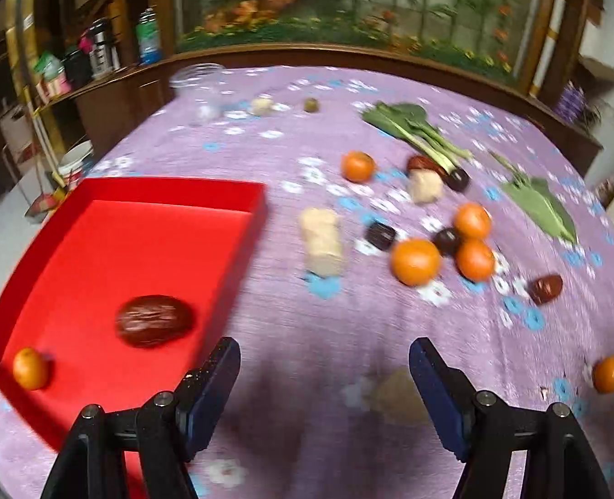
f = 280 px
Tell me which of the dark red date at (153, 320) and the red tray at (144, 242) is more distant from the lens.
Out of the dark red date at (153, 320) and the red tray at (144, 242), the one further from the camera is the red tray.
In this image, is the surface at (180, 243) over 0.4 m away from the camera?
No
